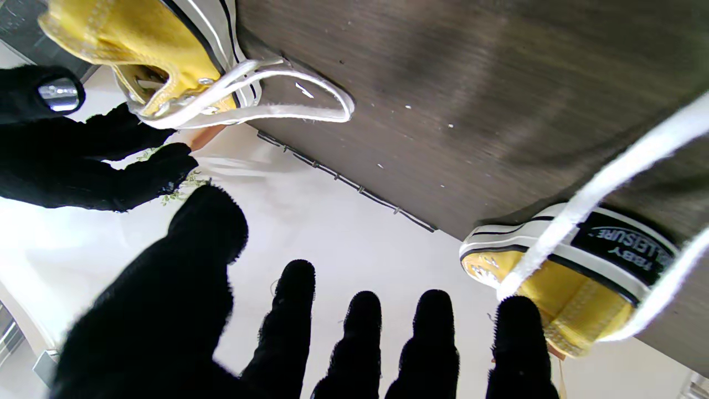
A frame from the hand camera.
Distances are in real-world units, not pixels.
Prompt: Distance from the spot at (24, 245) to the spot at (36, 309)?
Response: It's about 13.0 centimetres.

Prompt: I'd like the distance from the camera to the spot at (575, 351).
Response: Looks like 14.2 centimetres.

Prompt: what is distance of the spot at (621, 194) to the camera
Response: 13.4 centimetres from the camera.

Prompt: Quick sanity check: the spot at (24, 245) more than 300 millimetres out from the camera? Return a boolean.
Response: True

